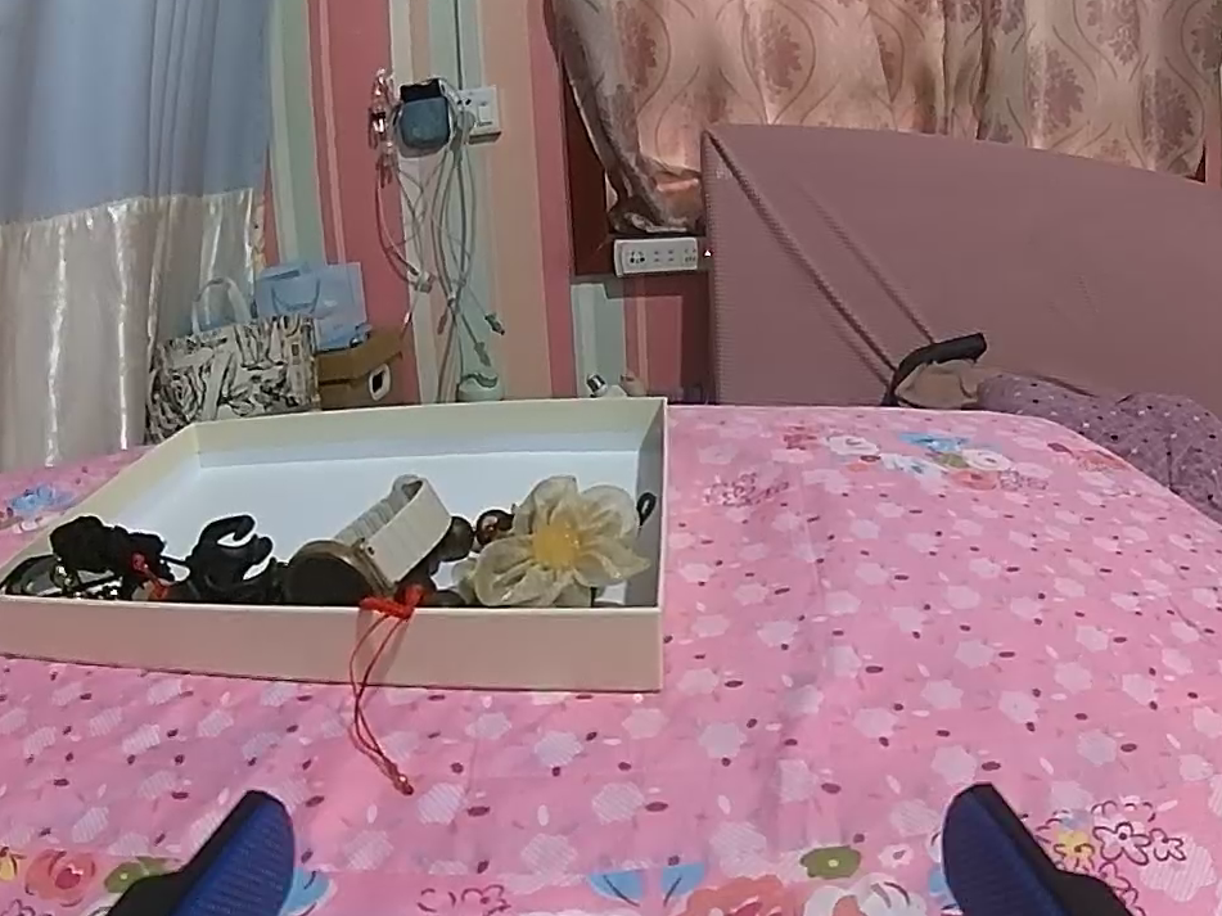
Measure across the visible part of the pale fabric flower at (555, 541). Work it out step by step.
True span ≈ 6.0 cm
Endpoints: (482, 543), (638, 539)
Apparent span = √((638 − 482)² + (543 − 539)²) = 156 px
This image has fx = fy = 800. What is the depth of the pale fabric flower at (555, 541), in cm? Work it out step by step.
Distance from the camera = focal length × true span ÷ apparent span = 800 × 6.0 ÷ 156 = 30.8 cm
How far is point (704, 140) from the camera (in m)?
1.15
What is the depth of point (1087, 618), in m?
0.28
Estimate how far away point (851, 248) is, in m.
1.19
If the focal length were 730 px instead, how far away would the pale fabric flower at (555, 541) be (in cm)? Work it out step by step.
Distance from the camera = focal length × true span ÷ apparent span = 730 × 6.0 ÷ 156 = 28.1 cm
